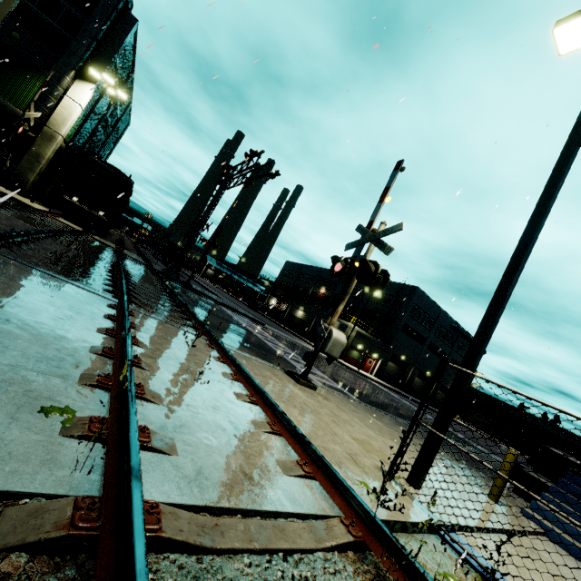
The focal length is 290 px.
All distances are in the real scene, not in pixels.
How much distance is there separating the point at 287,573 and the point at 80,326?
3.59 meters

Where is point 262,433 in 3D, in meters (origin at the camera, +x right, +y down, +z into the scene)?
(-0.34, 1.76, 3.57)

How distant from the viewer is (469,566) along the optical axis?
3422 mm

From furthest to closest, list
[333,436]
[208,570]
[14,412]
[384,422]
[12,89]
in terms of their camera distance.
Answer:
[12,89] > [384,422] > [333,436] > [14,412] > [208,570]

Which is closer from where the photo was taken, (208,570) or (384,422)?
(208,570)

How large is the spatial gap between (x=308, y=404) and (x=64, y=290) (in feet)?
16.4

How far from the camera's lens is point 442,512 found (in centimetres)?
420

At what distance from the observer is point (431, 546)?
133 inches

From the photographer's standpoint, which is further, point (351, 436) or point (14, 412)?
point (351, 436)

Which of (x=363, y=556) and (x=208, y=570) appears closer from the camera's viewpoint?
(x=208, y=570)

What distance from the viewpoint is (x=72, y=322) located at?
3760 mm

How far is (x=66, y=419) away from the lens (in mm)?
2037

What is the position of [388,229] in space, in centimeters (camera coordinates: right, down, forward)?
(271, -170, 808)

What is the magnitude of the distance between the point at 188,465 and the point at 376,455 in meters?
4.06

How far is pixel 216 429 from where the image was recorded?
10.0 ft

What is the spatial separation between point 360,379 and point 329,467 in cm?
2567

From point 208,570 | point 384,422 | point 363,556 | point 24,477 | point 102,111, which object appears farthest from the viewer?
point 102,111

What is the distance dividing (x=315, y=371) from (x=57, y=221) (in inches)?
661

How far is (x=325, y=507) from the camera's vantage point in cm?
273

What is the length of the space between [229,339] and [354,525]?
826 centimetres

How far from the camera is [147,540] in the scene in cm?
150

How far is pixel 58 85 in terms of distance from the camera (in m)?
18.5

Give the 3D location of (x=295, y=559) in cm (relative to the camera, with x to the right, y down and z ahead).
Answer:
(3, 187, 202)
